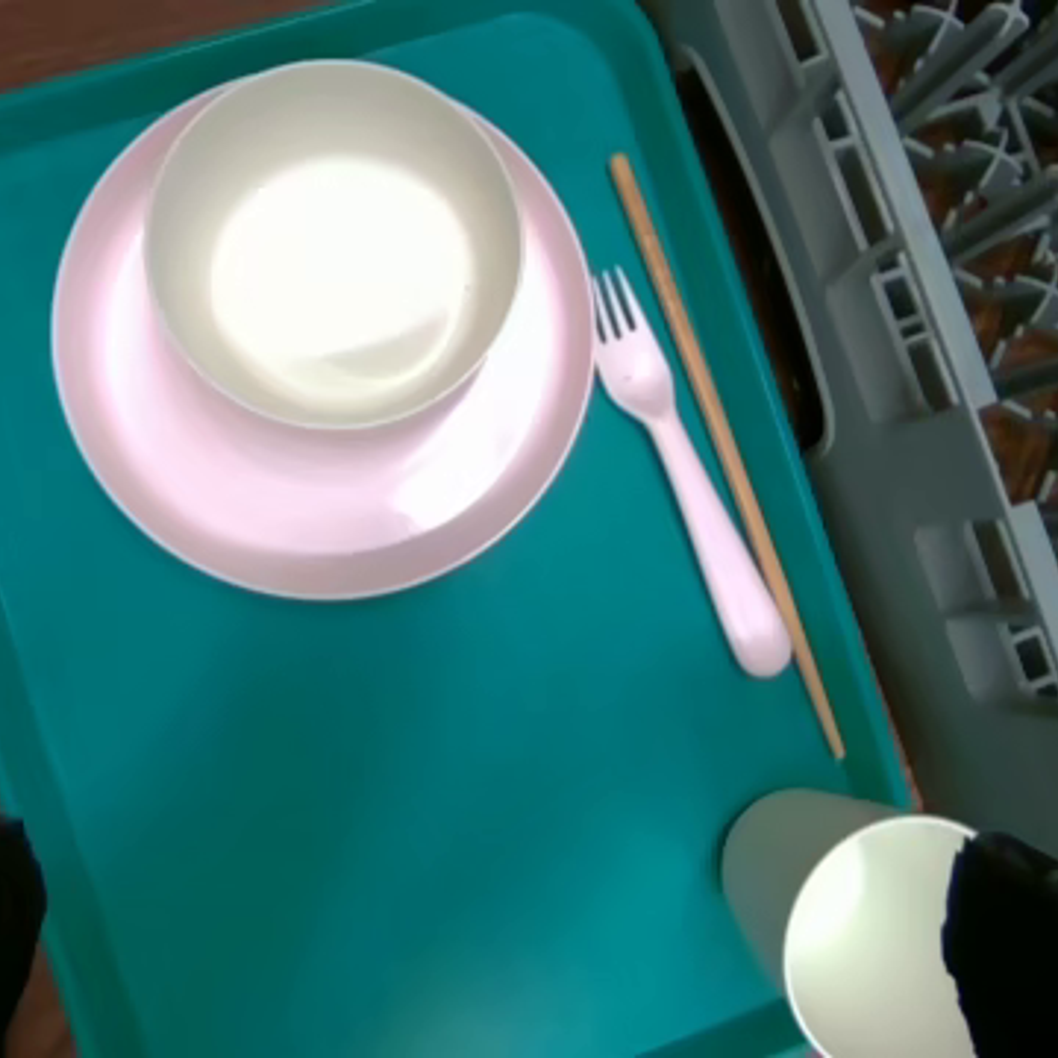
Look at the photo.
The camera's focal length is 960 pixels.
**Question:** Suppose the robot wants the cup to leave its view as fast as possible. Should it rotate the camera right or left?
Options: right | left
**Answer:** left

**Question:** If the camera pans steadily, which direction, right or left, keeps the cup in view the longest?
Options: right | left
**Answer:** right

